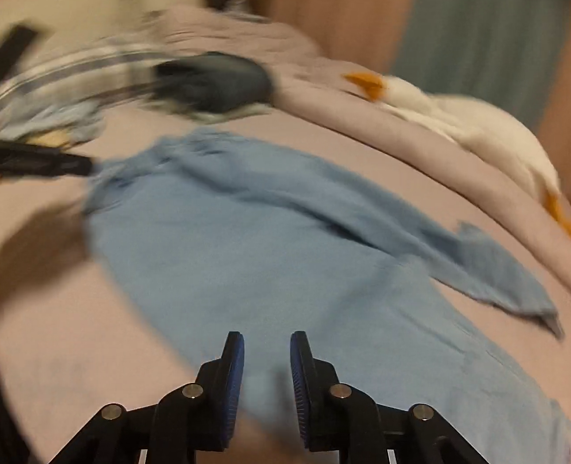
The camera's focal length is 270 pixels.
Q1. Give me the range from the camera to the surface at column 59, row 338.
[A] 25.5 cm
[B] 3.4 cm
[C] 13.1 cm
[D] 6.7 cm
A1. [C] 13.1 cm

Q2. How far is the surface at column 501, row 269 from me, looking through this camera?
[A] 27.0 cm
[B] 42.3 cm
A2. [A] 27.0 cm

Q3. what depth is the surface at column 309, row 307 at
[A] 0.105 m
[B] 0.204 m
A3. [B] 0.204 m

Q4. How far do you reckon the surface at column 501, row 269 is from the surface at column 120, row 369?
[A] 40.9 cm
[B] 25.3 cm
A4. [A] 40.9 cm

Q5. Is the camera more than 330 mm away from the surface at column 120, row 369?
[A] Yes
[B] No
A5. [B] No

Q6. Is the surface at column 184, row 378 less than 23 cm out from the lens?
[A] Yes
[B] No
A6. [A] Yes

